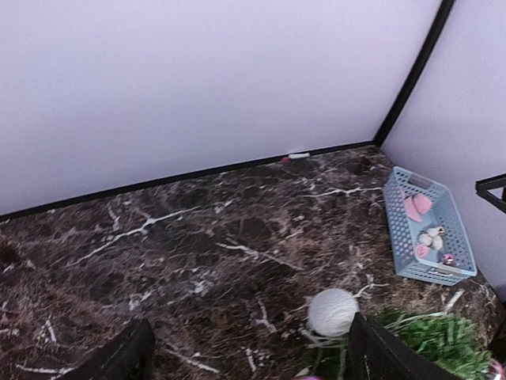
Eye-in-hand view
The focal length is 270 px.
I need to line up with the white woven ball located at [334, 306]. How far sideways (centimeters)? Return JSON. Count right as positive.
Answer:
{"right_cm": 7.9}
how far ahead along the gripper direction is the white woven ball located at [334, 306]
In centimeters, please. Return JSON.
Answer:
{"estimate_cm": 10.3}
